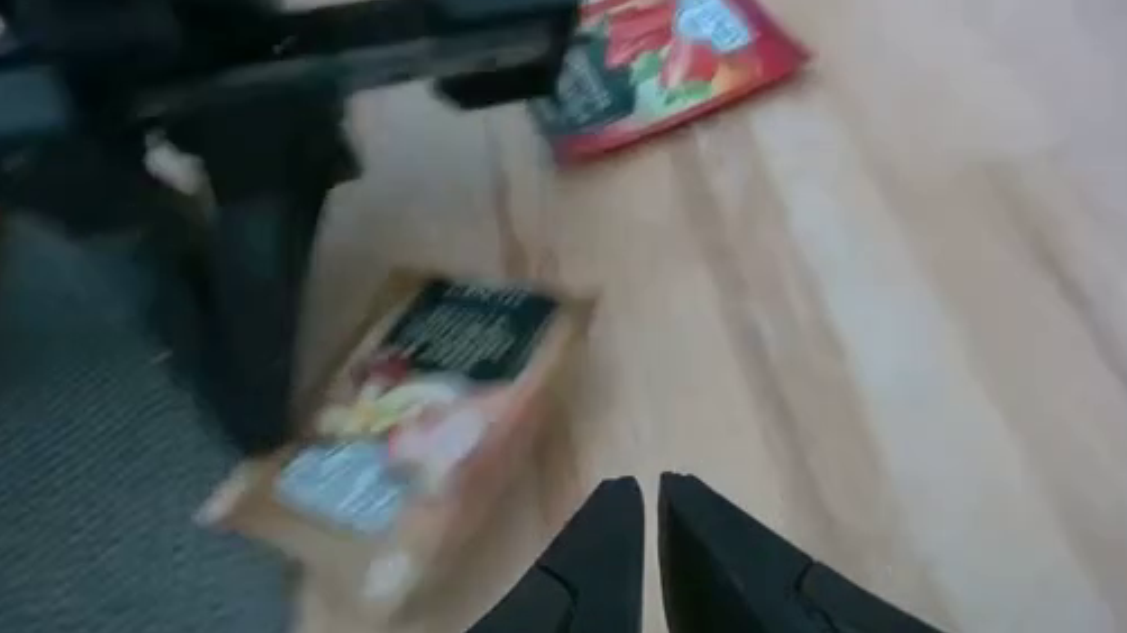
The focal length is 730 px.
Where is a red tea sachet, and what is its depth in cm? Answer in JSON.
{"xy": [681, 48], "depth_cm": 21.2}
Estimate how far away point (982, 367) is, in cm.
14.8
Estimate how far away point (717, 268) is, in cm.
17.2
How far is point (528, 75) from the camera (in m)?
0.188
